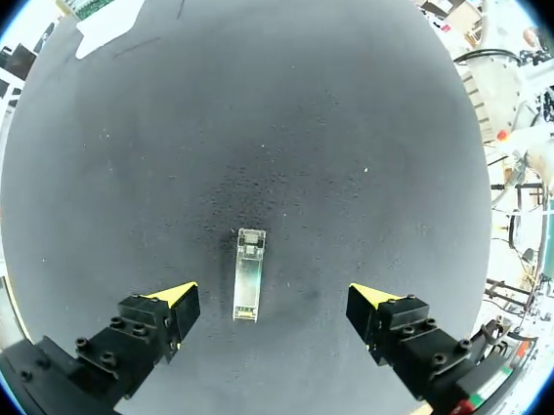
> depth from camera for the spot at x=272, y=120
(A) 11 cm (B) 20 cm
(A) 11 cm
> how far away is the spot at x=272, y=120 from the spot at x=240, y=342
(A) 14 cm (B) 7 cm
(A) 14 cm
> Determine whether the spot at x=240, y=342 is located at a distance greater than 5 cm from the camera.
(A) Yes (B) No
(A) Yes
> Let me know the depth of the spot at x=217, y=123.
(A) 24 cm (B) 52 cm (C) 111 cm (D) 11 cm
(D) 11 cm
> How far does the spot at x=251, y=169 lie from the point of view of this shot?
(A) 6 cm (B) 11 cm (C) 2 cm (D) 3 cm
(B) 11 cm
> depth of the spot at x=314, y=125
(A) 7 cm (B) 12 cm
(B) 12 cm
